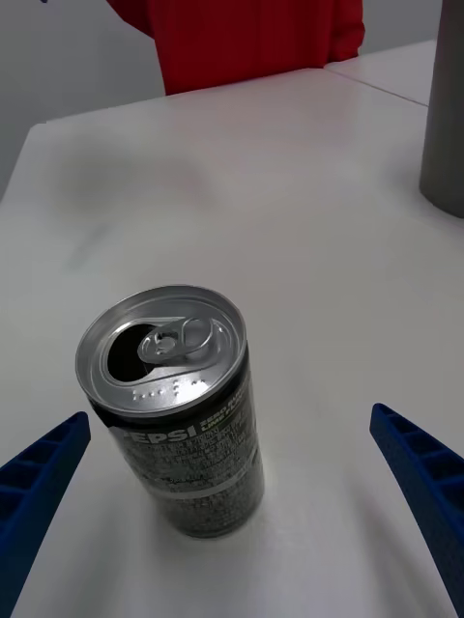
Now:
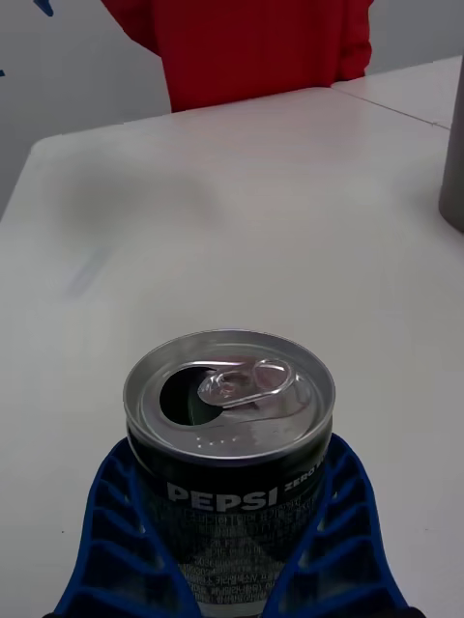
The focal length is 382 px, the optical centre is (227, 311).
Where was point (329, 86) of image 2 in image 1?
[322, 67]
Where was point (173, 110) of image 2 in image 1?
[167, 93]
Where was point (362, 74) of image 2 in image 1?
[355, 55]
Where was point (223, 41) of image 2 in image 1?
[217, 22]
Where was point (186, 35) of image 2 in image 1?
[179, 16]
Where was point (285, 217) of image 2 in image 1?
[274, 196]
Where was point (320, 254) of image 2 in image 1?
[305, 229]
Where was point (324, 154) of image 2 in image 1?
[313, 135]
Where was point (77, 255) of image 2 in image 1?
[77, 233]
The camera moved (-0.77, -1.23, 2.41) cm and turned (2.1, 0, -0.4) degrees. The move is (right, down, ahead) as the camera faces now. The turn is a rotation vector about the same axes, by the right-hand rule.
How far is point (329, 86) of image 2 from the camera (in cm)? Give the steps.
Match in image 1: (322, 67)
Lens distortion: too large to triangulate
Estimated depth ≈ 75.6 cm
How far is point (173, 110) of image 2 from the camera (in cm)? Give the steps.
Match in image 1: (167, 93)
Lens distortion: small
Corrected for the turn = (167, 93) rotated by (-2.1, 0, 0.4) degrees = (170, 111)
Disparity in x = 170 − 173 = -3 px, too small to triangulate
Estimated depth ≈ 76.4 cm
